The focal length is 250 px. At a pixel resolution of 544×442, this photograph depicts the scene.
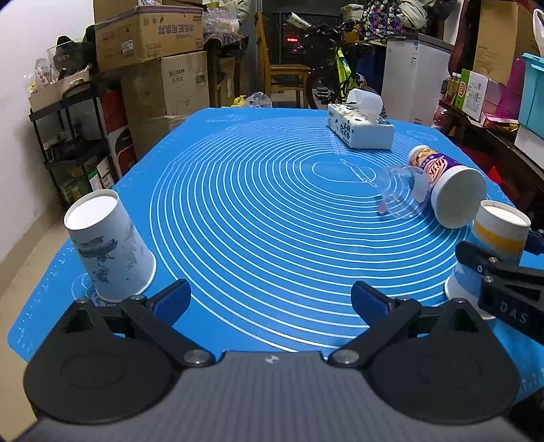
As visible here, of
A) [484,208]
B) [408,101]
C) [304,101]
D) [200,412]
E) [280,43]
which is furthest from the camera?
[280,43]

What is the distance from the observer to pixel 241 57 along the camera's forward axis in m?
1.64

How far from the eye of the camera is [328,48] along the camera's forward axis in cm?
138.5

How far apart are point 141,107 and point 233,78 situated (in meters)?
0.91

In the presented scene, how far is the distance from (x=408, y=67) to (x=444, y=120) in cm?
44.6

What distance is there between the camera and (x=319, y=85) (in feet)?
5.00

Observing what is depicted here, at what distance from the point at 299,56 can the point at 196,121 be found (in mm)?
2791

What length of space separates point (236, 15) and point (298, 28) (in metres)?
0.59

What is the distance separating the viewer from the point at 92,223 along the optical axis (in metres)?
0.14

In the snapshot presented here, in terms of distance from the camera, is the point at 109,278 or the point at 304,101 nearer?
the point at 109,278

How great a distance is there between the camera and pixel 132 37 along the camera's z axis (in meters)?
0.62

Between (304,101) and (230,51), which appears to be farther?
(304,101)

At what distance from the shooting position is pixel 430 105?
3.937ft

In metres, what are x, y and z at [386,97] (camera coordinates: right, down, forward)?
(0.882, -0.976, 1.672)

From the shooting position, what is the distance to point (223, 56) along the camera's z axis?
53.42 inches

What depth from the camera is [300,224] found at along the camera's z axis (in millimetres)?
267

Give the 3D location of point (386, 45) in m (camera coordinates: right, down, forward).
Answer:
(0.892, -1.394, 1.487)

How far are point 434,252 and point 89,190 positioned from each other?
1.18m

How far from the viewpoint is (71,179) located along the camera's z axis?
93.4cm

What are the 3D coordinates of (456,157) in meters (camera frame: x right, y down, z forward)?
(0.408, -0.145, 0.443)

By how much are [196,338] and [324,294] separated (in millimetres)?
107

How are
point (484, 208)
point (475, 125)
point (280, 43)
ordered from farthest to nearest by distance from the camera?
point (280, 43) > point (475, 125) > point (484, 208)

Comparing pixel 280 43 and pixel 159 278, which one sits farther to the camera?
pixel 280 43
